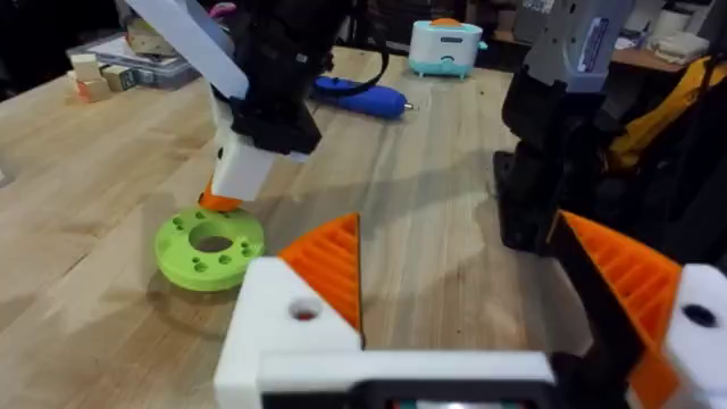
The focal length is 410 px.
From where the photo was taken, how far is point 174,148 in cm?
52.9

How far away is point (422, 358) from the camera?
106mm

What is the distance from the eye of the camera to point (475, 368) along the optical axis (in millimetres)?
103

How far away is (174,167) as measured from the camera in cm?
49.4

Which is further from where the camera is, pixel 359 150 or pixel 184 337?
pixel 359 150

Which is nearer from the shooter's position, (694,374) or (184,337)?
(694,374)

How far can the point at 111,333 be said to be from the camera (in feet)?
1.020

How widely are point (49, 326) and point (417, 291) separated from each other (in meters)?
0.292

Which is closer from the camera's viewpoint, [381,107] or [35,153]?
[35,153]

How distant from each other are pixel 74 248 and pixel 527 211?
0.455m

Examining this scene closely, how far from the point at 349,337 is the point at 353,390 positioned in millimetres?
17

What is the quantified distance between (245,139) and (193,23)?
3.17 inches

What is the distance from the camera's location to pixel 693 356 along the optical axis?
3.96 inches

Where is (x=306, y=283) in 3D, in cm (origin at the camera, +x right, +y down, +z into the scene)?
(-1.8, 2.4, 13.5)

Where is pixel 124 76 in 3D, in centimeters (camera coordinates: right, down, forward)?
(-36.6, -20.5, 64.1)

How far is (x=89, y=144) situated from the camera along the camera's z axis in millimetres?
517

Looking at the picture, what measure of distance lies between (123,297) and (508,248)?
1.187ft

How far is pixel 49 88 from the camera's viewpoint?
0.636m

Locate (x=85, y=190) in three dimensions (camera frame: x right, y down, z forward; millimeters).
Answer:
(-296, -20, 446)

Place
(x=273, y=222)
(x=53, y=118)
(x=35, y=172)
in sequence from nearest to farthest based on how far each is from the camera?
1. (x=273, y=222)
2. (x=35, y=172)
3. (x=53, y=118)

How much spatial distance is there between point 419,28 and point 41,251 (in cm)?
69.1

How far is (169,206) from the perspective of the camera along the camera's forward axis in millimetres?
435

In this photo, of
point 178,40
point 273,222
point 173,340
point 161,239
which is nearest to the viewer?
point 178,40
